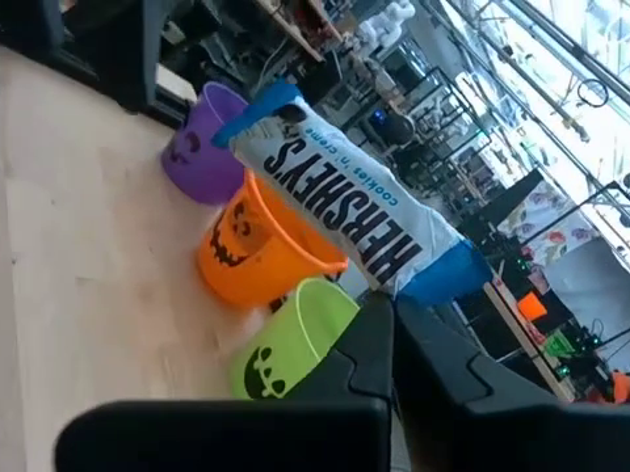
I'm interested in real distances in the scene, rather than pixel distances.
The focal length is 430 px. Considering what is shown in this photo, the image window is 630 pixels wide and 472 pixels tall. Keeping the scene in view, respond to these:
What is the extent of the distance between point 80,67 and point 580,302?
376.4 cm

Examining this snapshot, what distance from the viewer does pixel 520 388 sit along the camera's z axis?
59mm

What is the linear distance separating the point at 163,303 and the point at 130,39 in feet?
0.992

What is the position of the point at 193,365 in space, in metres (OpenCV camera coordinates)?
(-0.117, 0.126, 0.423)

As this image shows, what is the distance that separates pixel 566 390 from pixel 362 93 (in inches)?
124.40

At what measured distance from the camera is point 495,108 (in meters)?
4.738

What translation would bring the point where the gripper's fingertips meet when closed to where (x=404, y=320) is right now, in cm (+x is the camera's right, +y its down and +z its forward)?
(-0.1, -0.2, -2.2)

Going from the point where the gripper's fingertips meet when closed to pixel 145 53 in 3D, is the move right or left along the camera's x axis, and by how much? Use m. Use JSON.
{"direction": "left", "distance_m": 0.093}

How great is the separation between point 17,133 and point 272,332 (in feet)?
1.037

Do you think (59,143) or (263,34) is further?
(263,34)

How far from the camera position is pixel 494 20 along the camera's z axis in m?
5.091

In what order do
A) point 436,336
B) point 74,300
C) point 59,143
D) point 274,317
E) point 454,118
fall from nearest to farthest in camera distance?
point 436,336 < point 74,300 < point 274,317 < point 59,143 < point 454,118

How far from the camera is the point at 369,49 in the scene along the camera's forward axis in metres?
3.619

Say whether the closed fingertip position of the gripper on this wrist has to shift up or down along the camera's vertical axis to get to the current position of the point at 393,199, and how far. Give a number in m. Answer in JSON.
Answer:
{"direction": "up", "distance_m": 0.029}

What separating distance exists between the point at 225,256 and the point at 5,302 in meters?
0.200

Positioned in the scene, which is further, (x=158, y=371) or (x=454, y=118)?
(x=454, y=118)

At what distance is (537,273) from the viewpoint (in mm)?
3062

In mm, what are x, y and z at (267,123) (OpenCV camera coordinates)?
(-15, -36, 137)

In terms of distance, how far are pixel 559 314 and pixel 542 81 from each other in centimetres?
304.2

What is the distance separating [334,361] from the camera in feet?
0.225

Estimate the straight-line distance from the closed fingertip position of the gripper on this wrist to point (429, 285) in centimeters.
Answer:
1.2

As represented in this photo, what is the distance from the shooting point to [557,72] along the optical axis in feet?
14.853

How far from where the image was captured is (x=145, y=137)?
605 millimetres

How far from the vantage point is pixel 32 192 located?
1.337 ft

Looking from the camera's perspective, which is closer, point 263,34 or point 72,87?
point 72,87

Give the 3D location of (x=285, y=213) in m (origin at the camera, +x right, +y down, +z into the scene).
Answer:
(-0.038, -0.030, 0.572)

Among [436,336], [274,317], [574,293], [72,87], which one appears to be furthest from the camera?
[574,293]
